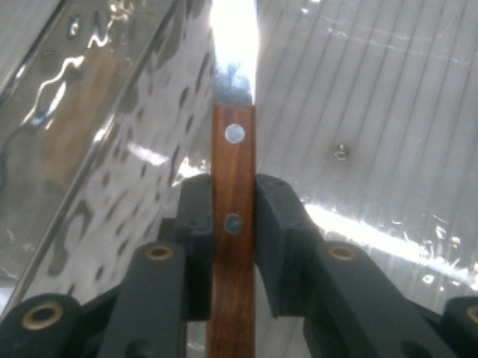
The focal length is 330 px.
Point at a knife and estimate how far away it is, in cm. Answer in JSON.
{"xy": [233, 254], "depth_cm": 8.7}
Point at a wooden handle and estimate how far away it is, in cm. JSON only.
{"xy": [232, 322], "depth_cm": 8.6}
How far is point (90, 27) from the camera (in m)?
0.13
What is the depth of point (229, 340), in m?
0.09
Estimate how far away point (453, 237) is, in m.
0.14
